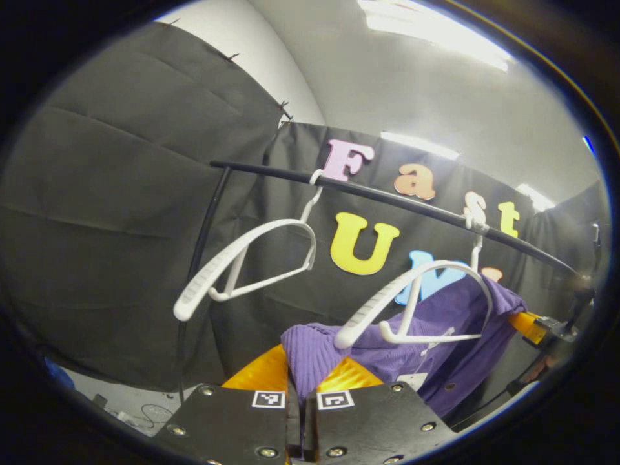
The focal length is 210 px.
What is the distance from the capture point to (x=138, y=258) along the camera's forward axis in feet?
1.957

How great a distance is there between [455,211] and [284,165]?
3.466 feet

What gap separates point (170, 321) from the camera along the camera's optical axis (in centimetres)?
74.2

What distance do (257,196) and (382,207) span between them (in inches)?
27.03

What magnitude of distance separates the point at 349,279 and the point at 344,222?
32.9 centimetres

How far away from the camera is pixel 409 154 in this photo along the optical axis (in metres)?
1.108

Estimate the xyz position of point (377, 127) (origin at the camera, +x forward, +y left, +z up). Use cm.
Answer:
(284.1, -113.5, 194.0)

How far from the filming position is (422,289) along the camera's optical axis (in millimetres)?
853

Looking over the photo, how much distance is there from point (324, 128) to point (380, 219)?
82.8 centimetres

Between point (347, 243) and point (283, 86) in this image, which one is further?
point (283, 86)

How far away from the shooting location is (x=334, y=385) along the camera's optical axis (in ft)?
0.252

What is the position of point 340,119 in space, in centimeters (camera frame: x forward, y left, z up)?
(286.3, -53.4, 208.8)

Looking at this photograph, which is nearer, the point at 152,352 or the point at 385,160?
the point at 152,352

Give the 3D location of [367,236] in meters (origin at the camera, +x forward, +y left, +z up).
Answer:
(1.033, -0.295, -0.020)

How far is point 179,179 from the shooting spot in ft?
2.395

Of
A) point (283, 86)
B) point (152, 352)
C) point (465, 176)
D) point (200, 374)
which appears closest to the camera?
point (152, 352)

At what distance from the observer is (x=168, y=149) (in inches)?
25.13

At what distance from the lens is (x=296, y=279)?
985 millimetres

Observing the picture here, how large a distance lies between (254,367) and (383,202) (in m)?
0.293

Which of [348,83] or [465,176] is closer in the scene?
[465,176]

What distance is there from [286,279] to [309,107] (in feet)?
7.883

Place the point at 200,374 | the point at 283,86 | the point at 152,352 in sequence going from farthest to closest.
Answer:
the point at 283,86 > the point at 200,374 > the point at 152,352

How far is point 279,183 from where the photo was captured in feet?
3.688
